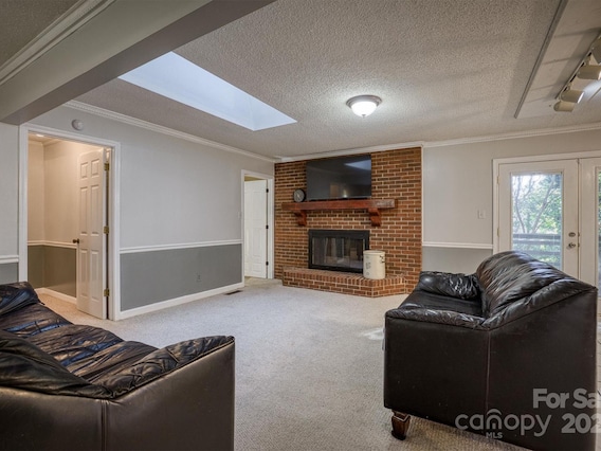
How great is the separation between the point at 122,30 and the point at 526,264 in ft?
8.98

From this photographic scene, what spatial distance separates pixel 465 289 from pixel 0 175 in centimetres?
408

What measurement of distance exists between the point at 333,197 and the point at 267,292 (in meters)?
1.94

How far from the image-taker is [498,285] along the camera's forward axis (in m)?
2.01

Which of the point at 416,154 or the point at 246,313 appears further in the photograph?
the point at 416,154

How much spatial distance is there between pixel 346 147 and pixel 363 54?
2850 mm

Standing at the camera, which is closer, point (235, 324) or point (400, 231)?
point (235, 324)

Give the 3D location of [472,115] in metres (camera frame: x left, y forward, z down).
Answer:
(-1.93, 3.40, -1.23)

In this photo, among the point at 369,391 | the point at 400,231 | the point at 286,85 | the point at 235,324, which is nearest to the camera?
the point at 369,391

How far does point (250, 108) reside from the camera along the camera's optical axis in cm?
385

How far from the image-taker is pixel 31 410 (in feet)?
2.23

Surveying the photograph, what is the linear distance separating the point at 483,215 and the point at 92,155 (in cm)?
514

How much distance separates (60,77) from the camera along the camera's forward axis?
75.5 inches

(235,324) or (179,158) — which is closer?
(235,324)

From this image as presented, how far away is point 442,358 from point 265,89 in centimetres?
248

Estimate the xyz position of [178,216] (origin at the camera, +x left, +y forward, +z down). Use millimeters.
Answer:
(1637, 4116, -121)

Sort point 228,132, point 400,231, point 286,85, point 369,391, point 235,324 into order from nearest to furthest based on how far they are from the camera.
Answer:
1. point 369,391
2. point 286,85
3. point 235,324
4. point 228,132
5. point 400,231

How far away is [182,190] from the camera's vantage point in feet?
13.7

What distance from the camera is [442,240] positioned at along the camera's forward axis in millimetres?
4559

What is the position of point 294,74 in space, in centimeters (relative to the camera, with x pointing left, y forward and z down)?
(5, 247, -122)

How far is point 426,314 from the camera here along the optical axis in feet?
4.95

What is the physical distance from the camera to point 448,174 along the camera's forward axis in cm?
450

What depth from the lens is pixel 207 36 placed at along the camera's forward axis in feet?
6.51
